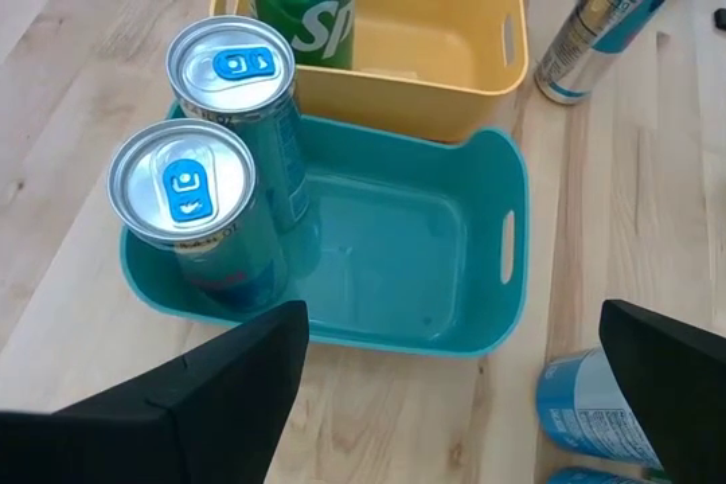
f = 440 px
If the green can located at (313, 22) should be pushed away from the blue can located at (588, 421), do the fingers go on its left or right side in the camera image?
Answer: right
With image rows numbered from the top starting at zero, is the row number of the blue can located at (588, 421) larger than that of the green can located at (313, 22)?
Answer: yes
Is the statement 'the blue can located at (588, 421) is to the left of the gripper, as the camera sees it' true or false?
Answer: false
